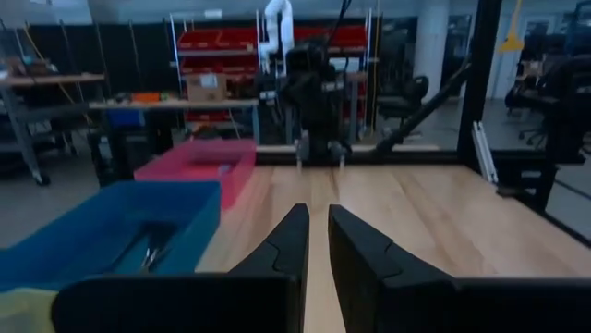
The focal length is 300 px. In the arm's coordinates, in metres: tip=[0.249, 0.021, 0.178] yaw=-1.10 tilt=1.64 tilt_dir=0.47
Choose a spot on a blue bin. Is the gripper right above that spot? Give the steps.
Blue bin: pixel (68, 251)
Where the gripper would land: below the picture
Error right in the picture ~ -0.316 m
Error up in the picture ~ 0.246 m
Picture right, in the arm's axes = (cos(yaw), sin(yaw)) = (cos(-1.10), sin(-1.10)) = (0.454, -0.891)
Picture up, in the arm's axes = (-sin(yaw), cos(yaw)) = (0.891, 0.454)
Move = error right * picture right + error up * picture up = -0.316 * (0.454, -0.891) + 0.246 * (0.891, 0.454) = (0.076, 0.393) m
New position = tip + move = (0.249, 0.021) + (0.076, 0.393) = (0.325, 0.414) m
Distance to move = sqrt(0.076**2 + 0.393**2) = 0.400 m
Lined up (within 0.02 m)? 0.400 >= 0.02, so no
